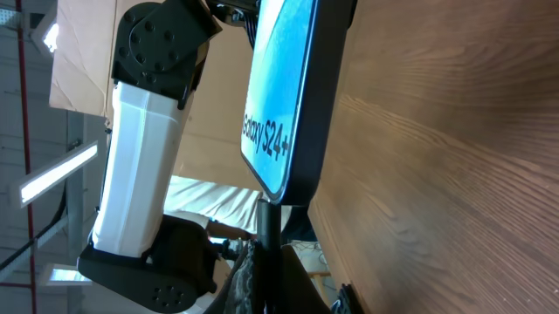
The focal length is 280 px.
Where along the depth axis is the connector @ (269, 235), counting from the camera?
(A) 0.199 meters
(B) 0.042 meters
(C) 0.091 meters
C

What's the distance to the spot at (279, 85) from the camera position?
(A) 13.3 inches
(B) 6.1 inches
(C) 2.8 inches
C

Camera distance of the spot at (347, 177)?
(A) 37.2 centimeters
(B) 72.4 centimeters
B

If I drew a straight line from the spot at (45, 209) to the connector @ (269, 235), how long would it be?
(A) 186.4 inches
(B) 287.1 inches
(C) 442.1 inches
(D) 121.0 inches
A

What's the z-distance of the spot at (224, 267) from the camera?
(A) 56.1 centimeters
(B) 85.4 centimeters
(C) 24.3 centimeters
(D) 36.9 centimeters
D

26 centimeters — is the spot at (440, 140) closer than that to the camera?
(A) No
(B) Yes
A

